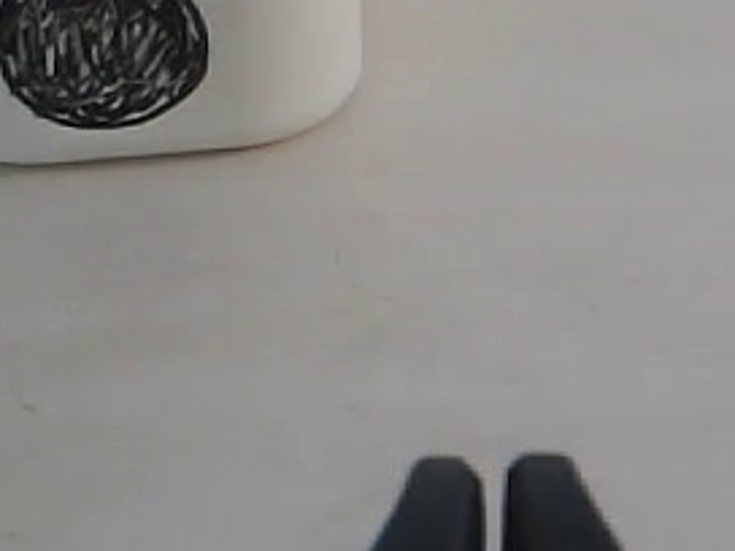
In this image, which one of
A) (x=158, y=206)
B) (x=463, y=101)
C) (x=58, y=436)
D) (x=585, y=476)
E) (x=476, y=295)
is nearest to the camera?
(x=585, y=476)

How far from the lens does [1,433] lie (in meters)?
0.383

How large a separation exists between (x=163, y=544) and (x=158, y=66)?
173 mm

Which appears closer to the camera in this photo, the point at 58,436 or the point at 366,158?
the point at 58,436

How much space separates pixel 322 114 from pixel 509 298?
0.120m

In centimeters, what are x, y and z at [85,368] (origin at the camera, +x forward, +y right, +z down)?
(40.1, -8.1, 2.7)

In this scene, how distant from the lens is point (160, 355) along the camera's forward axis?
40.3 cm

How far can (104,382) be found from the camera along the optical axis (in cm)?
39.6

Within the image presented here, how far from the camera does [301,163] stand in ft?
1.567

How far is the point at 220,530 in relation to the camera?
349 millimetres

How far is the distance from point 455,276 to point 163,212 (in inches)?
4.20

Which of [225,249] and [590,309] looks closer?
[590,309]

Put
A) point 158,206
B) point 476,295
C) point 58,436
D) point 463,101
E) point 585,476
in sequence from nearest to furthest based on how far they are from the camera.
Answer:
point 585,476 → point 58,436 → point 476,295 → point 158,206 → point 463,101

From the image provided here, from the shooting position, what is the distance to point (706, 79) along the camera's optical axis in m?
0.502

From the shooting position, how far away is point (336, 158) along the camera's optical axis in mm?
477

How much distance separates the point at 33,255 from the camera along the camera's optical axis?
44.7 cm

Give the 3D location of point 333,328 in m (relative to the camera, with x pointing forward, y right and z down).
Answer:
(0.406, -0.010, 0.016)

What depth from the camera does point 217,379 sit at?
15.45 inches

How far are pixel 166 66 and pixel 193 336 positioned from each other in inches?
3.92

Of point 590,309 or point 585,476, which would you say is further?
point 590,309

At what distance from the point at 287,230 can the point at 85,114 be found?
0.082m

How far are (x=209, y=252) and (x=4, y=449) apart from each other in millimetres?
94

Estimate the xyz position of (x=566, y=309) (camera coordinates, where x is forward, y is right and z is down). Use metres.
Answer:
(0.404, 0.060, 0.010)
